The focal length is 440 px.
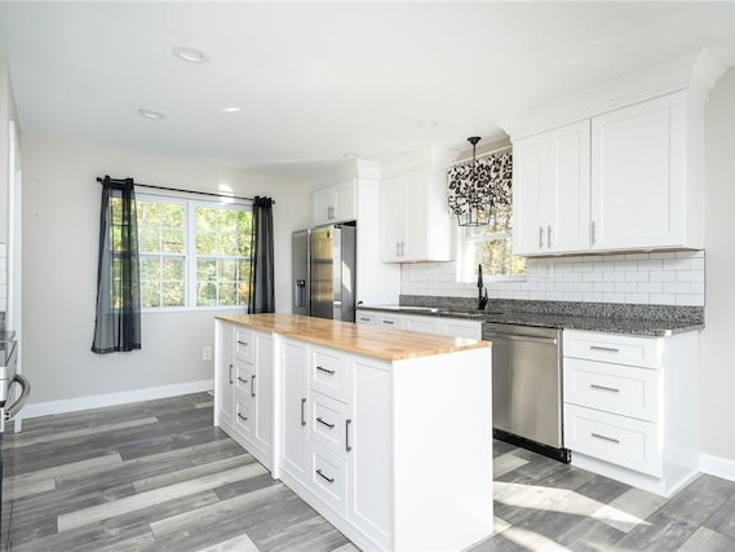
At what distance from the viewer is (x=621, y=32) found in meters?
2.21

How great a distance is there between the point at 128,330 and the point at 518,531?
3709mm

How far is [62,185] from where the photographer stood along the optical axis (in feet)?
13.0

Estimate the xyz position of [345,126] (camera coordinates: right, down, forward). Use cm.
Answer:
(-18, -122, 356)

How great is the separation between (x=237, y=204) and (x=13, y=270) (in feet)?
7.04

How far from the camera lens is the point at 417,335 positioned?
2.30 metres

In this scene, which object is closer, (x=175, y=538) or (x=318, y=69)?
(x=175, y=538)

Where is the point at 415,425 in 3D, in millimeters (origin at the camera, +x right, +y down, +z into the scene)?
(192, 603, 1757)

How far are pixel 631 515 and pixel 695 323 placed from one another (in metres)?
1.22

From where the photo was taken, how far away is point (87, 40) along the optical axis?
91.4 inches

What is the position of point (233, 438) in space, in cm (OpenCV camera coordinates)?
(-99, 120, 322)

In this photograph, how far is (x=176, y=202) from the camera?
181 inches

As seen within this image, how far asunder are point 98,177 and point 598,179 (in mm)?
4249

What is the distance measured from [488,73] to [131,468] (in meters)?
3.30

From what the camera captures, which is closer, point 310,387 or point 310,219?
point 310,387

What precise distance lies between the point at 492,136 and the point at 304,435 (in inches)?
114

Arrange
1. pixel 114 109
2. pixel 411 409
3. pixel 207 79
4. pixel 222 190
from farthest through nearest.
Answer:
pixel 222 190 > pixel 114 109 > pixel 207 79 > pixel 411 409

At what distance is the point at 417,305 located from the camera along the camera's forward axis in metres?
4.74

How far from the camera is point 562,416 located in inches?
110

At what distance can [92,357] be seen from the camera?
4.08 m

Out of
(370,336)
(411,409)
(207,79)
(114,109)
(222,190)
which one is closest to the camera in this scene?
(411,409)

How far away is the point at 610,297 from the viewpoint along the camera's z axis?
309cm

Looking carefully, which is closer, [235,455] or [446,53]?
[446,53]
